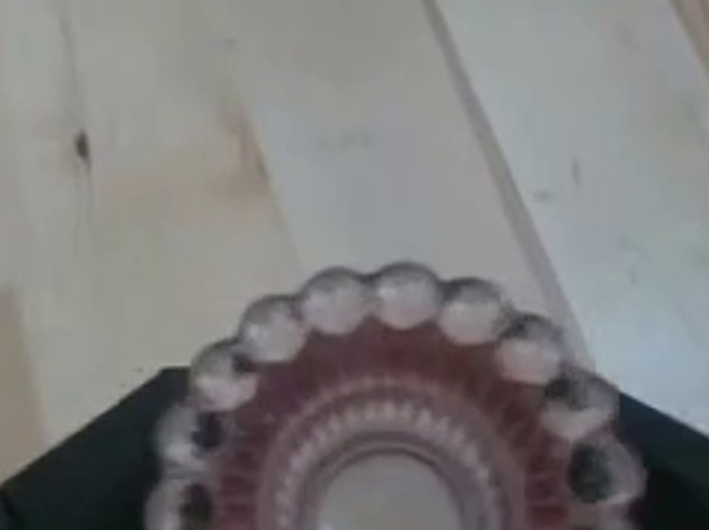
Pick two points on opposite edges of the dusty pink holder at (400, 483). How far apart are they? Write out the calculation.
Actual size ≈ 3.8 cm
Opposite edges: (147, 519), (630, 519)
Size in the image = 630 - 147 = 483 px
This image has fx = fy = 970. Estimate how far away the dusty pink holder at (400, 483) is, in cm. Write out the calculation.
Distance from the camera = focal length · actual size / size in the image = 970 · 3.8 / 483 = 7.6 cm
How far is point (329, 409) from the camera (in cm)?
8.2
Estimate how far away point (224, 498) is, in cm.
7.9
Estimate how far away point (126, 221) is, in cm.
18.8
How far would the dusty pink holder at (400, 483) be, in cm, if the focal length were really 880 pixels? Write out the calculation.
Distance from the camera = focal length · actual size / size in the image = 880 · 3.8 / 483 = 6.9 cm
